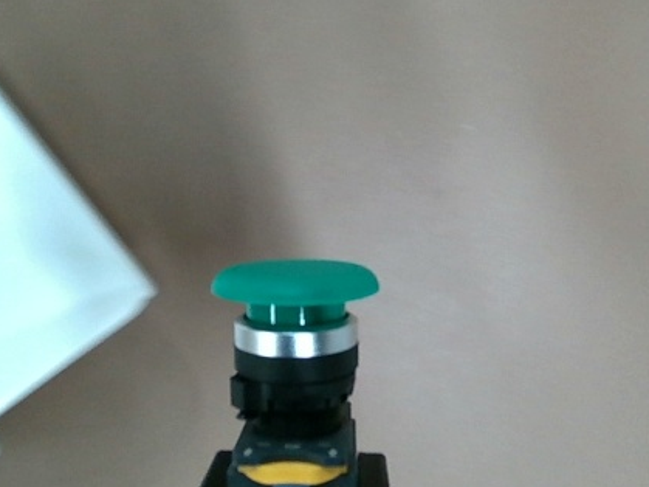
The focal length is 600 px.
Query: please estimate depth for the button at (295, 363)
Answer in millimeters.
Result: About 133 mm.
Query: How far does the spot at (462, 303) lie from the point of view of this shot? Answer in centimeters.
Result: Depth: 36.0 cm.
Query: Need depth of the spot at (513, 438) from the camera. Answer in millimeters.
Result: I'd estimate 365 mm.
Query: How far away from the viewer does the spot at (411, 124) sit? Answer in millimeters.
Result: That's 355 mm.
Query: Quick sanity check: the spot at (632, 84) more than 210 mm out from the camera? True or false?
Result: True
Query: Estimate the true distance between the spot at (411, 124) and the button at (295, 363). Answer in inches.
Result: 9.8 in
